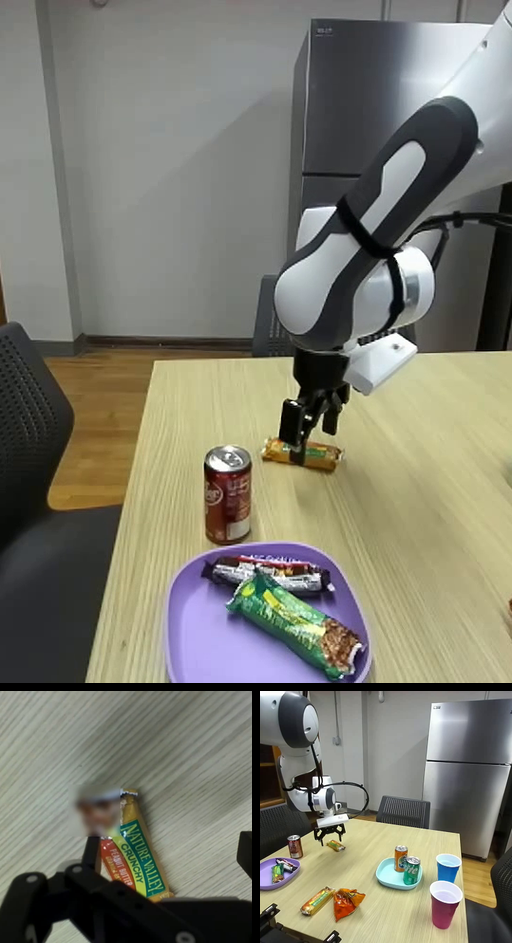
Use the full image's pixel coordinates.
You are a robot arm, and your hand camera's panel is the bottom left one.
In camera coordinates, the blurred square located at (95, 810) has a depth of 19.1 centimetres.
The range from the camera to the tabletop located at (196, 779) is 18.9 centimetres.
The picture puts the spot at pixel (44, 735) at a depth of 18.1 centimetres.
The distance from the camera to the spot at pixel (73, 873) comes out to 11.3 centimetres.
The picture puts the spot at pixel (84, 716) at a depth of 17.5 centimetres.
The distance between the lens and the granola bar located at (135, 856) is 19.5 centimetres.
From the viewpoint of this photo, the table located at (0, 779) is 19.4 centimetres away.
